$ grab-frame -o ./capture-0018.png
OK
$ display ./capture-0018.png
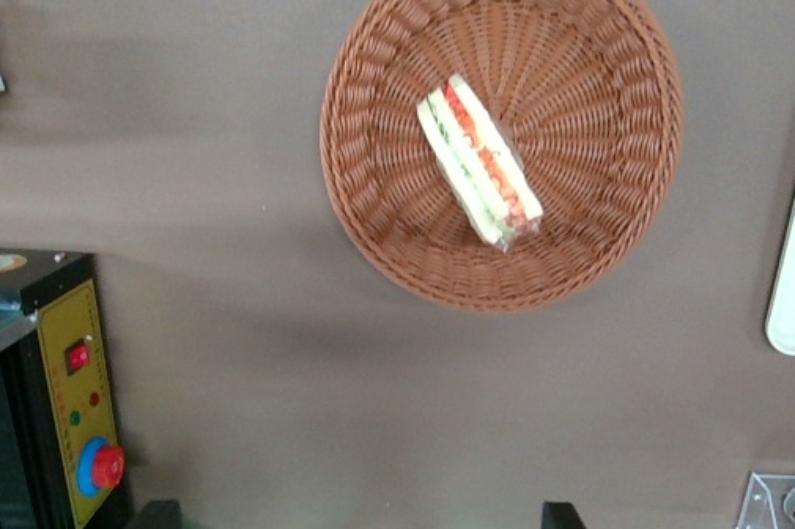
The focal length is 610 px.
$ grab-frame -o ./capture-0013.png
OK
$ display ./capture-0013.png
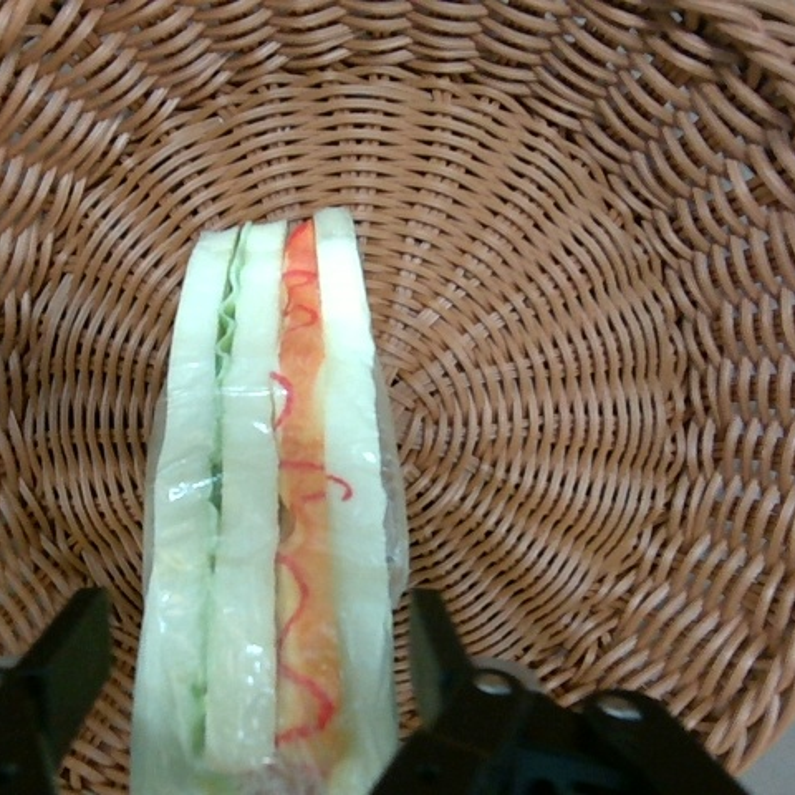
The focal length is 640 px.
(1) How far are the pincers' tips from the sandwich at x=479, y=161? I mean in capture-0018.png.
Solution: 13.9 in.
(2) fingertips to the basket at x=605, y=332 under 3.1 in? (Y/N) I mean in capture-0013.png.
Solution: N.
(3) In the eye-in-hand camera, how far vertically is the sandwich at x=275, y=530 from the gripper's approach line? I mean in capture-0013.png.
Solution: Up: 1.3 in.
